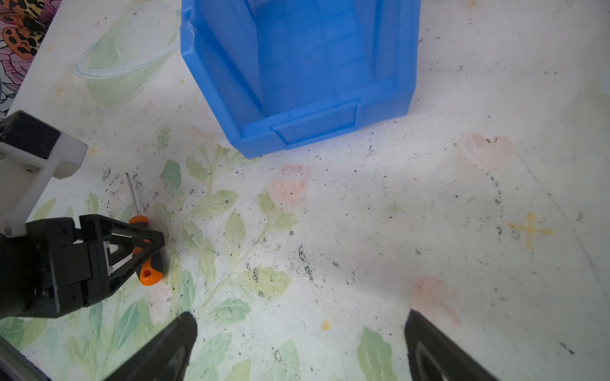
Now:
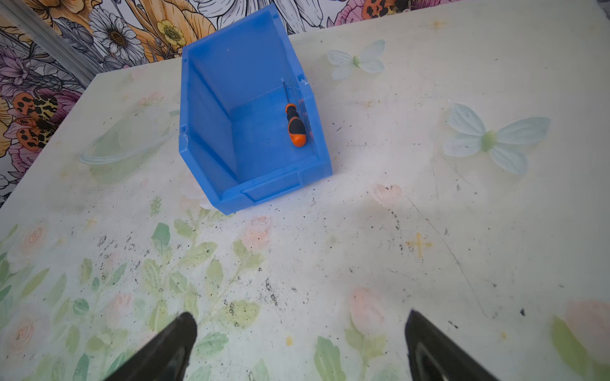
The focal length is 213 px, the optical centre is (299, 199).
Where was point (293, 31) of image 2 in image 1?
out of view
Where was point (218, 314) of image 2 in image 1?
[239, 278]
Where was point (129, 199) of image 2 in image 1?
[133, 127]
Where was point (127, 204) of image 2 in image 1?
[131, 133]
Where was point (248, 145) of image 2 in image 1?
[280, 63]
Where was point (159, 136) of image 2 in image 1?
[164, 44]
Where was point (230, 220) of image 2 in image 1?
[254, 165]
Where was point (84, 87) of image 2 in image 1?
out of view
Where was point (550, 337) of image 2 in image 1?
out of view
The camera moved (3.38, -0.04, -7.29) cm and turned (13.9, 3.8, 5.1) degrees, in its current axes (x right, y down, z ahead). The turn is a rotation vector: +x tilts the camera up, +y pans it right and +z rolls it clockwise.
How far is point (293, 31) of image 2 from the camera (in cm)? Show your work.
Match in image 1: out of view, so can't triangulate
Depth by eye: about 48.6 cm
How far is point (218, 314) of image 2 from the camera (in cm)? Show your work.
Match in image 1: (239, 278)
Lens distortion: small, but non-square pixels can throw off triangulation
Depth by eye: about 26.3 cm
